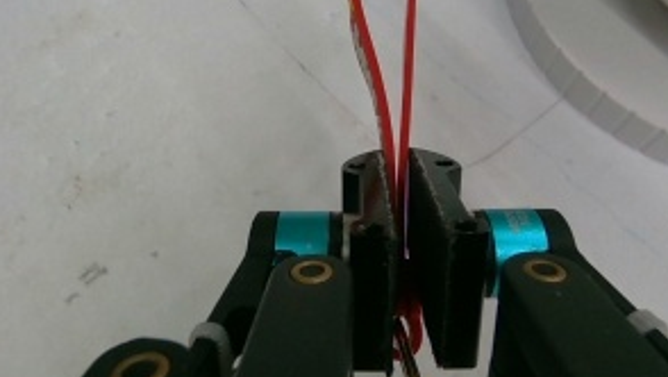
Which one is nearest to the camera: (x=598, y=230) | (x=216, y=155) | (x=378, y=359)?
(x=378, y=359)

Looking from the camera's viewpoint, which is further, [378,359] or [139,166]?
[139,166]

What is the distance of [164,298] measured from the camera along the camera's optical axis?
6.14 inches

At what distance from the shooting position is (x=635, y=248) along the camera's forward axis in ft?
0.484

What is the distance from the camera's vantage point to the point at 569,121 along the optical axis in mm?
164

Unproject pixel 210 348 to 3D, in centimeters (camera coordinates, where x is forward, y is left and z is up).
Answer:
(6.3, 1.5, -2.0)

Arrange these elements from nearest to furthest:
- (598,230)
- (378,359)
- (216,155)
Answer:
(378,359) → (598,230) → (216,155)

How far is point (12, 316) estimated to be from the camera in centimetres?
15.9

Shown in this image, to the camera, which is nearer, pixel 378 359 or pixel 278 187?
pixel 378 359

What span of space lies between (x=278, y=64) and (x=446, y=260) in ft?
0.409

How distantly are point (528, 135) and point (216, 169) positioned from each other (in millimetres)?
106

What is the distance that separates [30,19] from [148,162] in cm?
9.0

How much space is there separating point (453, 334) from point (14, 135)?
0.176 metres

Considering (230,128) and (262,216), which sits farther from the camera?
(230,128)

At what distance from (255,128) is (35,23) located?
10.8cm

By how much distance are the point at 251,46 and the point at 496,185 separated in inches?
4.04

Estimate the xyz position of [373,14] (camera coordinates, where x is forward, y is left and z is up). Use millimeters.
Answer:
(186, -15, 66)

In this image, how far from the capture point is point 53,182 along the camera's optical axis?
17.4 centimetres

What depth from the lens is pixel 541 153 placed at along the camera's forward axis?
0.161m

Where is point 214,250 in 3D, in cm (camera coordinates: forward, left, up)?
(16.0, 3.8, -2.0)

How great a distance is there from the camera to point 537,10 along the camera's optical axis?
0.544 ft

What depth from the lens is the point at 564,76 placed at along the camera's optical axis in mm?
163

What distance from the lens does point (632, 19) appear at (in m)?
0.160
